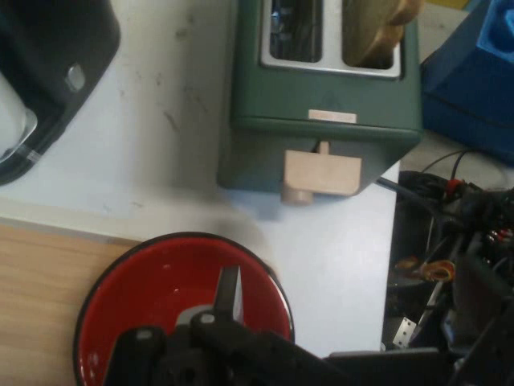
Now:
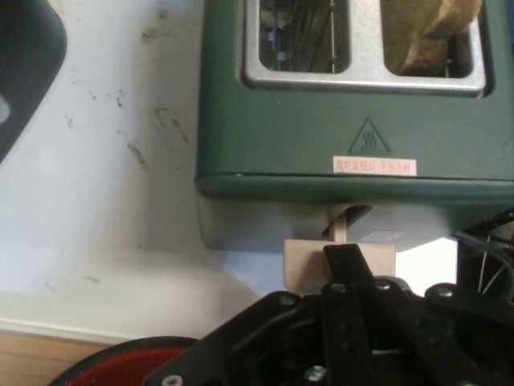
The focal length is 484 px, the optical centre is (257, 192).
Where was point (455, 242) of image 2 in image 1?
[394, 193]
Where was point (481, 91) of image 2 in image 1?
[397, 77]
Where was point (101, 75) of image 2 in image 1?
[145, 61]
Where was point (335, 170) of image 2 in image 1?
[309, 117]
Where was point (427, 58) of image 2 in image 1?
[369, 58]
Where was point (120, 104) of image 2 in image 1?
[158, 83]
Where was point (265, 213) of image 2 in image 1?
[267, 146]
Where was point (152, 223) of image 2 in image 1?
[180, 168]
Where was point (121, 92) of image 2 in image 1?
[160, 75]
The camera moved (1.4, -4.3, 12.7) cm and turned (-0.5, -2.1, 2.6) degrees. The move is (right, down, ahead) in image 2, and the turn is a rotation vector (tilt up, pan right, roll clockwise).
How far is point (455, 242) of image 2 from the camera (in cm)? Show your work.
Match in image 1: (394, 193)
Lens distortion: small
Without the rotation = (394, 193) rotated by (0.5, 2.1, -2.6) degrees = (413, 182)
Parallax in y = 182 - 242 = -60 px
Pixels from centre = 182 - 192 = -10 px
Depth = (focal length * move down - pixels from centre * move ahead) / parallax = (484 * (-4.3) - (-10) * 12.7) / (-60) = (-2081.2 - (-127)) / (-60) = -1954.2 / (-60) = 32.6 cm
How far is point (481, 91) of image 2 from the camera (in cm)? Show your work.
Match in image 1: (397, 77)
Lens distortion: small
Without the rotation = (397, 77) rotated by (0.5, 2.1, -2.6) degrees = (411, 64)
Parallax in x = 411 - 481 = -70 px
Pixels from centre = 411 - 257 = 154 px
Depth = (focal length * move right - pixels from centre * move ahead) / parallax = (484 * 1.4 - 154 * 12.7) / (-70) = (677.6 - 1955.8) / (-70) = -1278.2 / (-70) = 18.3 cm
